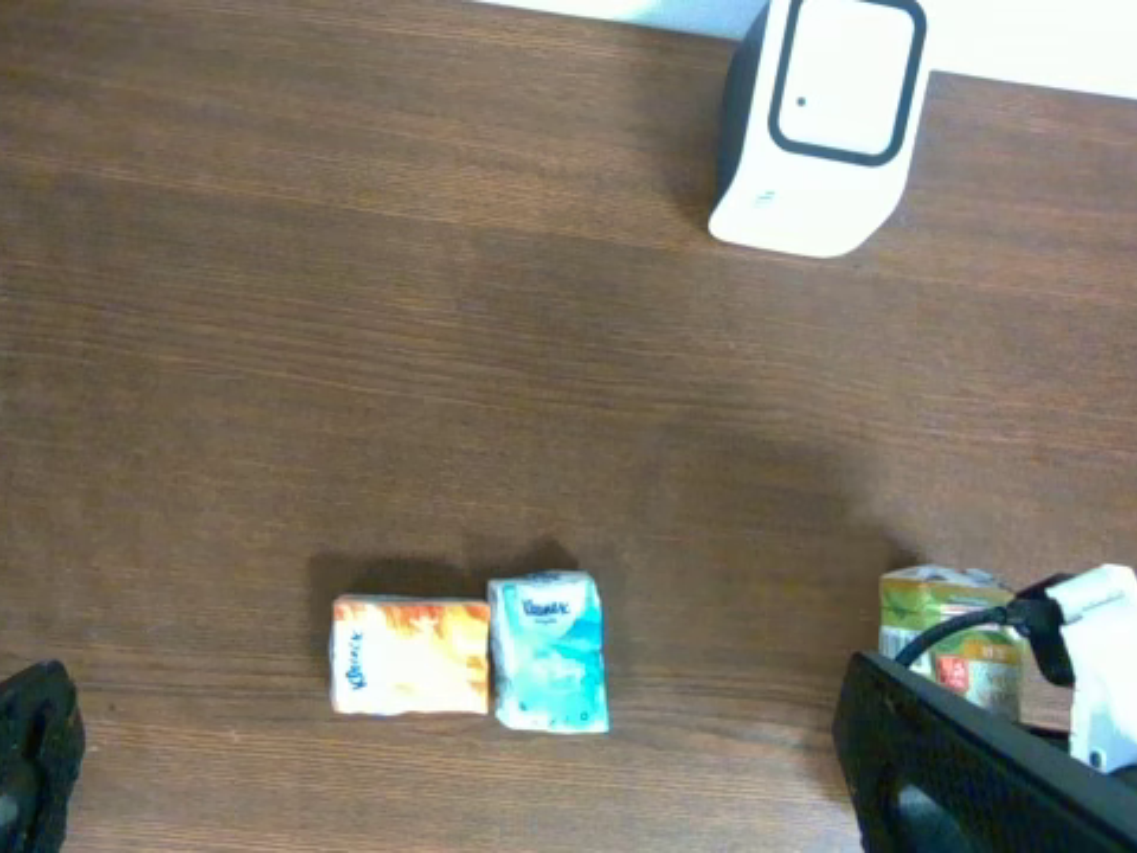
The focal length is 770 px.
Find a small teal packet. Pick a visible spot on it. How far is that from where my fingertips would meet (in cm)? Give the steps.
Where the fingertips would meet: at (458, 701), depth ≈ 9.5 cm
Small teal packet: at (543, 605), depth ≈ 37.0 cm
Forward = object depth − fingertip depth = 37.0 − 9.5 = 27.5 cm
Right of the fingertips ≈ 3.8 cm
Down from the fingertips ≈ 5.1 cm
Total distance = √(forward² + right² + down²) = √(27.5² + 3.8² + 5.1²) = 28.2 cm
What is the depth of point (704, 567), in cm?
41.4
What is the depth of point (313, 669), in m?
0.385
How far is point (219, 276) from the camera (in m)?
0.422
